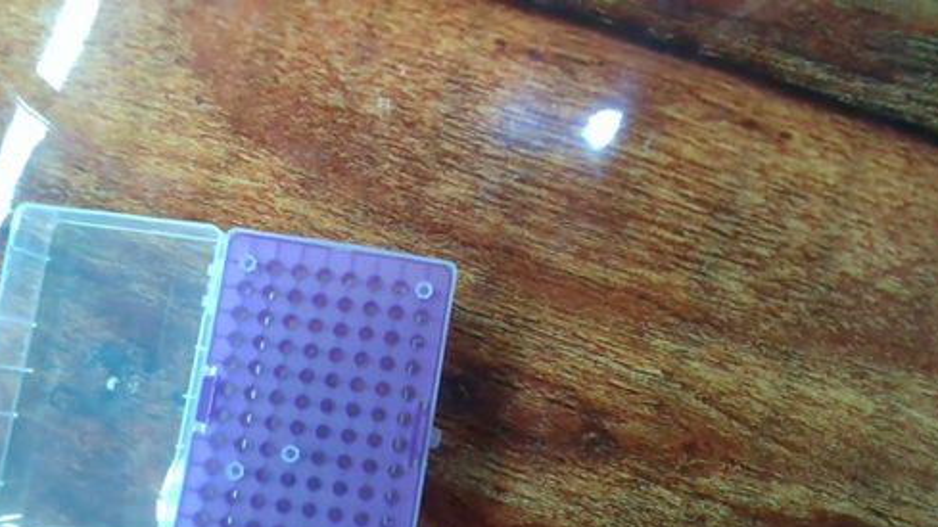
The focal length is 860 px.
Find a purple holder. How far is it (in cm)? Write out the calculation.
Position in the image: (294, 481)
Edge pixels: (191, 398), (428, 443)
Apparent size = √((428 - 191)² + (443 - 398)²) = 241 px
Physical size ≈ 8.3 cm
Depth = focal length · physical size / apparent size = 860 · 8.3 / 241 = 29.6 cm
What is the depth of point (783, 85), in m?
0.35
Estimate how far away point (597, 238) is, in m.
0.34
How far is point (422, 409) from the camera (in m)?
0.29
